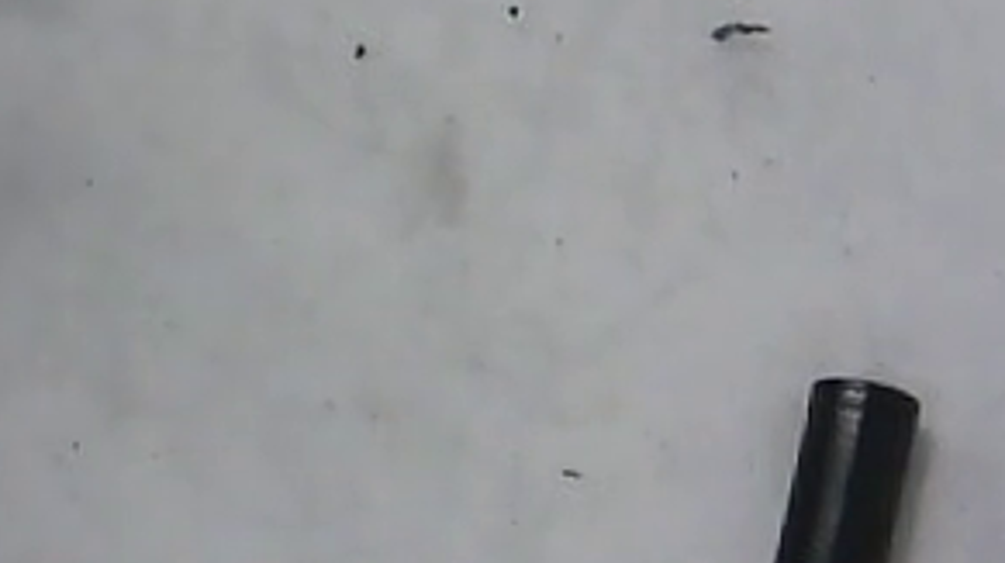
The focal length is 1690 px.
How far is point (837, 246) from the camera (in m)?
0.302
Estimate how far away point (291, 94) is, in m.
0.323
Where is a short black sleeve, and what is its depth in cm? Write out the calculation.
Position in the image: (847, 488)
Edges: (794, 477), (903, 499)
Apparent size = √((903 − 794)² + (499 − 477)²) = 111 px
Actual size ≈ 1.8 cm
Distance from the camera = focal length × actual size / apparent size = 1690 × 1.8 / 111 = 27.4 cm
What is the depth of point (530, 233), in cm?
31.0
